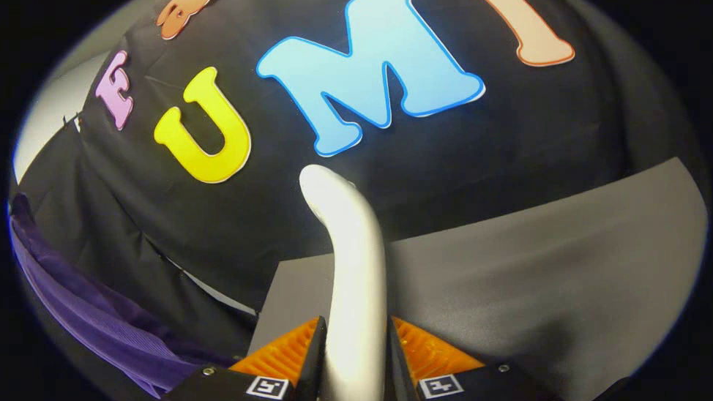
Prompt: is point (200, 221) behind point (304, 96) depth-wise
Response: Yes

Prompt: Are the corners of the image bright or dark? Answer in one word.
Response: Dark

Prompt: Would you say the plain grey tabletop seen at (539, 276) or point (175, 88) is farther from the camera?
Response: Point (175, 88)

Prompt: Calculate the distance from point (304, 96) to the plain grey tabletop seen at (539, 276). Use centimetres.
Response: Approx. 47.3 centimetres

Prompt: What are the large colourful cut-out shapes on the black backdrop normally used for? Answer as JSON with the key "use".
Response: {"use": "spelling out words on a display or decoration"}

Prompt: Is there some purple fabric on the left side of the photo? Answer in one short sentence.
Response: Yes, there is purple fabric on the left side.

